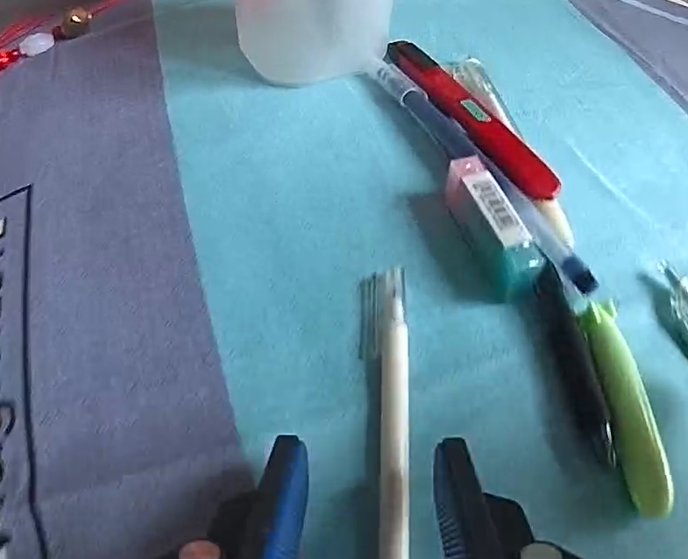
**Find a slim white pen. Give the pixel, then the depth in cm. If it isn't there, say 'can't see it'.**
391,474, 13 centimeters

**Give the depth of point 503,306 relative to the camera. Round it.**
16 centimeters.

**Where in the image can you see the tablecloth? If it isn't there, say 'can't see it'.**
95,202

